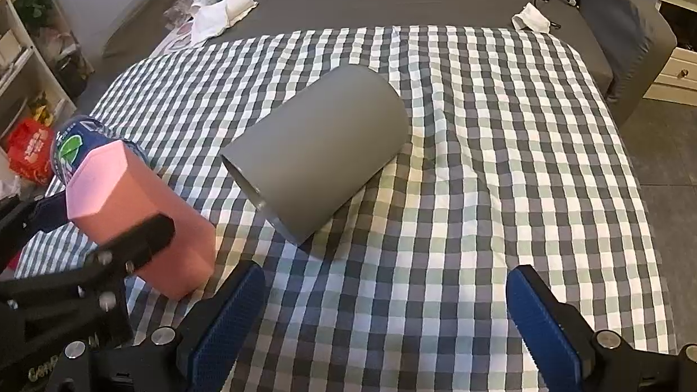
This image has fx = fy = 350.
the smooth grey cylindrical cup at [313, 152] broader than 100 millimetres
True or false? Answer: false
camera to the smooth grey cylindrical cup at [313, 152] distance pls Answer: 17.5 centimetres
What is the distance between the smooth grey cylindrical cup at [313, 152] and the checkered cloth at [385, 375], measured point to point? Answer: 12.4 centimetres
